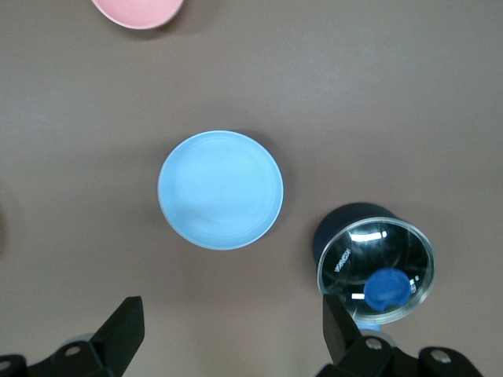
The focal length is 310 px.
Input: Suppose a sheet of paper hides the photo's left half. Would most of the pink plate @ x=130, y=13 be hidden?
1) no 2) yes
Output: 2
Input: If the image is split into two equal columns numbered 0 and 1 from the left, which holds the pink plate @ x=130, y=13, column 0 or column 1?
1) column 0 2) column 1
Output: 1
